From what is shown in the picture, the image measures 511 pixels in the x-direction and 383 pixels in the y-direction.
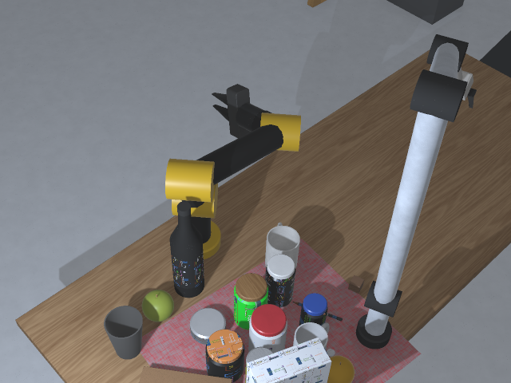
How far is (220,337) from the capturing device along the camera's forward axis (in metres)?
1.540

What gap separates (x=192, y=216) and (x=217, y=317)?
0.836ft

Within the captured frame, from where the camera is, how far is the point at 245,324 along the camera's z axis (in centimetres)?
165.3

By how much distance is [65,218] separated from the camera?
2.757 meters

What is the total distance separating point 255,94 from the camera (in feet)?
10.845

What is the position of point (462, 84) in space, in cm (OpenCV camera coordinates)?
(30.4, -15.7, 102.3)

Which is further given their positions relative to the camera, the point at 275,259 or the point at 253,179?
the point at 253,179

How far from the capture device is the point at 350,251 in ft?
6.057

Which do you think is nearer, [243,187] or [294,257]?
[294,257]

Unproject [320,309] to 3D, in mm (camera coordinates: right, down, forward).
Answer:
(149, 269, 1597)

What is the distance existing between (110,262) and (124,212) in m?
1.001

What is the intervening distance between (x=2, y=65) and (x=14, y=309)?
1440 mm

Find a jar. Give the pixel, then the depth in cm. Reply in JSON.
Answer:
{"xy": [267, 328], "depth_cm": 152.0}

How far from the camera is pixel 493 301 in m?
2.550

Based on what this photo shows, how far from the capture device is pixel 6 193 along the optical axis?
2836mm

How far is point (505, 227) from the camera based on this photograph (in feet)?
6.294

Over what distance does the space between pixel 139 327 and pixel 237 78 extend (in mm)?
1988

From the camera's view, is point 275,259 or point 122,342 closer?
point 122,342
